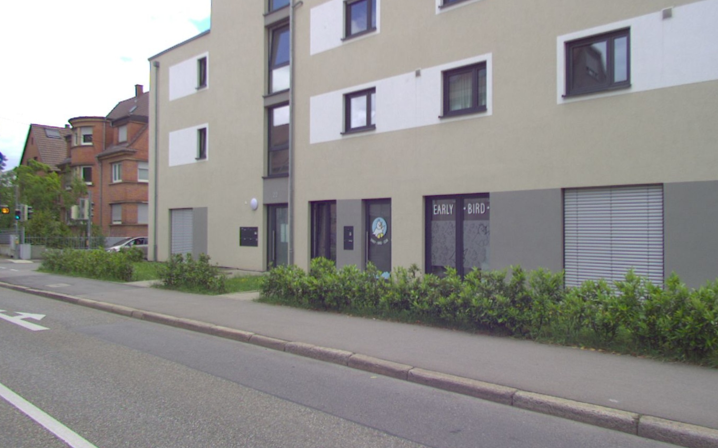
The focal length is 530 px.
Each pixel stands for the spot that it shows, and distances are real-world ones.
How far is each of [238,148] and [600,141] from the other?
1330 cm

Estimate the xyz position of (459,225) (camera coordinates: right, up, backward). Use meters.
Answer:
(2.58, -0.04, -13.43)

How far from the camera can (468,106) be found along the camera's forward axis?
13.6m

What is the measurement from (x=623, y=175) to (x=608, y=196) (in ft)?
1.75

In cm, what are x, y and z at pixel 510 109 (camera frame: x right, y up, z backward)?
(358, 263, -1226)

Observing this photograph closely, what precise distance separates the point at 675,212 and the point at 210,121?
1714cm

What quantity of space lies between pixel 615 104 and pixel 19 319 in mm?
12208

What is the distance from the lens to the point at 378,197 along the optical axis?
1508 centimetres

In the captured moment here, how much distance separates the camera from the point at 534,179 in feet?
38.7

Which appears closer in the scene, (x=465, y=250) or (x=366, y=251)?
(x=465, y=250)

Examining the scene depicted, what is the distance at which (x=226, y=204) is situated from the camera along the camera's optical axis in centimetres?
2050

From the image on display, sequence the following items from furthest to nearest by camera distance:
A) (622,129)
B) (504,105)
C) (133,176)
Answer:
1. (133,176)
2. (504,105)
3. (622,129)

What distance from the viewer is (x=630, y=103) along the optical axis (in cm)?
1041

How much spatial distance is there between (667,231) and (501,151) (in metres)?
3.99

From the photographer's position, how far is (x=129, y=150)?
36.4 m

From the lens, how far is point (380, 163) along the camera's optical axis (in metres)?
15.0

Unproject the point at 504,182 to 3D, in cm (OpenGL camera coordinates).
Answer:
(344, 96, -1230)

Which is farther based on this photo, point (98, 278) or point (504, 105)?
point (98, 278)

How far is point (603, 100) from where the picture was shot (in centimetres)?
1079

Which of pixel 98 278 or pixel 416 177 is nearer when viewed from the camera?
pixel 416 177

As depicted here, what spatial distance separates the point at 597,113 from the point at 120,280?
14118mm

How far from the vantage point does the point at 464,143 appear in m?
13.1

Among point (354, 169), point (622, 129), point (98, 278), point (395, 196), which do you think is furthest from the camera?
point (98, 278)
